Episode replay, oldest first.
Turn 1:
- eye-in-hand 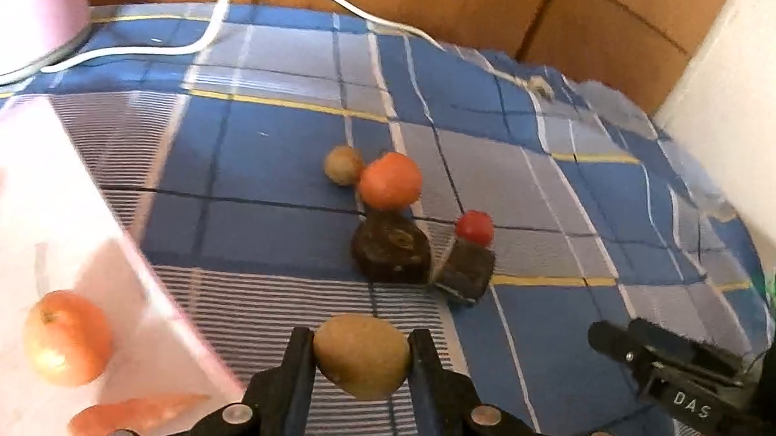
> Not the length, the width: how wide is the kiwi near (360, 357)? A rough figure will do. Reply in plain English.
I'd say 3cm.
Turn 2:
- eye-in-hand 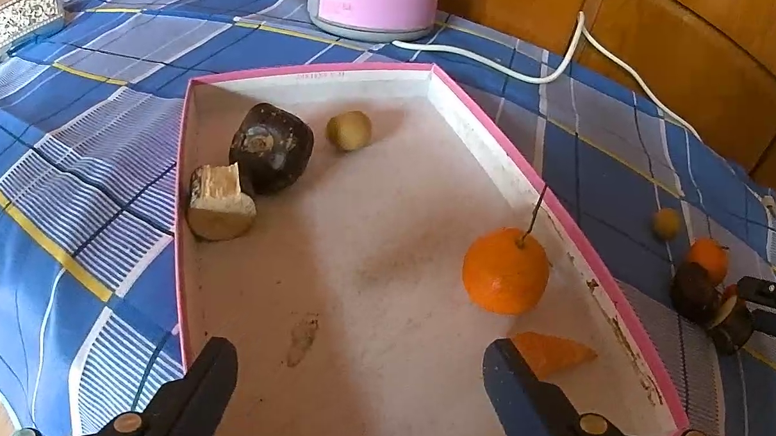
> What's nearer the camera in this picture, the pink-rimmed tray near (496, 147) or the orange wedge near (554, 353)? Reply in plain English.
Going with the orange wedge.
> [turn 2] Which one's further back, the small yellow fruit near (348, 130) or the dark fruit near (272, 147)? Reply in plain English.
The small yellow fruit is more distant.
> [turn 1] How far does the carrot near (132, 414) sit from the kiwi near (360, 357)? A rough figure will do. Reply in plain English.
Straight line: 10cm.
